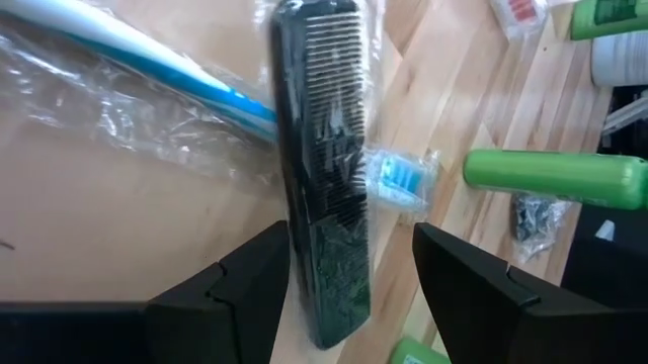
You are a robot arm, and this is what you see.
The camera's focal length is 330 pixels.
**Question:** From where the fingers are now, what move reaches the wrapped blue-and-white toothbrush located at (x=152, y=72)? Give all three directions. Use a full sentence.
**Answer:** From the current fingertip position, the wrapped blue-and-white toothbrush located at (x=152, y=72) is reached by moving 49mm left, 54mm up and 20mm back.

**Question:** From where the fingers are now, what move reaches the dark comb located at (x=324, y=183)? Give all three directions. Use a full sentence.
**Answer:** From the current fingertip position, the dark comb located at (x=324, y=183) is reached by moving 11mm left, 24mm up and 9mm back.

